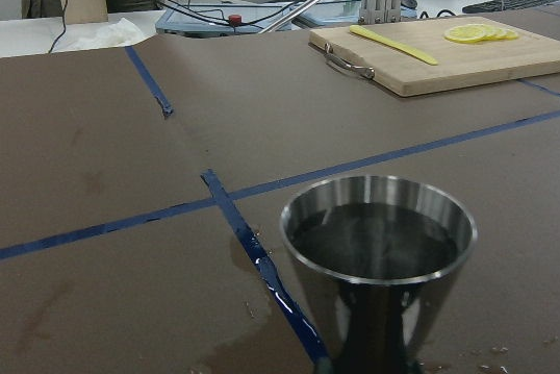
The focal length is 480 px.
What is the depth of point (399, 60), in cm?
58.1
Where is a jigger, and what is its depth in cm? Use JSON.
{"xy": [380, 246], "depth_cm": 12.8}
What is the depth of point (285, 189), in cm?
35.0
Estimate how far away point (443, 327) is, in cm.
24.2
